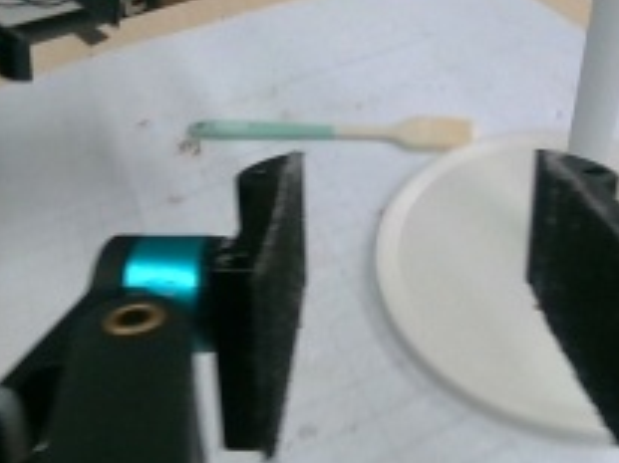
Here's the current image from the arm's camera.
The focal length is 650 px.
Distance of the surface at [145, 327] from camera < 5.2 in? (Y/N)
Y
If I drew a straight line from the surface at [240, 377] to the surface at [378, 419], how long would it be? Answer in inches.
Approx. 9 in
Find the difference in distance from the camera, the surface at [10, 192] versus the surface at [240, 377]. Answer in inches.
Approx. 15 in
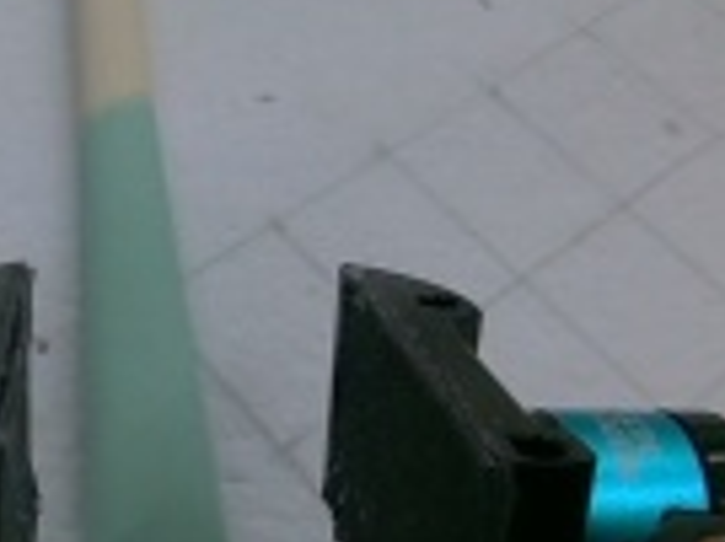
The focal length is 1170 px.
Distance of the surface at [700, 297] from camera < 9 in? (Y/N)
Y
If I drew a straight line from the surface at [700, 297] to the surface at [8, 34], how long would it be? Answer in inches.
Approx. 4 in
